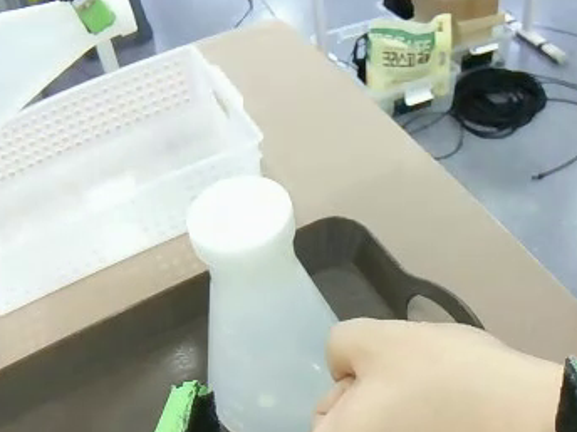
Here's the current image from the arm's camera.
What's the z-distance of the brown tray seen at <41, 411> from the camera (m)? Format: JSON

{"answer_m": 0.420}

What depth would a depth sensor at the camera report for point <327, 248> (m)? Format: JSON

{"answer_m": 0.479}

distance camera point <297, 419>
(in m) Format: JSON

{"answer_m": 0.350}

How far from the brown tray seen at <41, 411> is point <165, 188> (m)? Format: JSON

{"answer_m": 0.201}

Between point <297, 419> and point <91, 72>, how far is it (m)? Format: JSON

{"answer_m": 2.539}

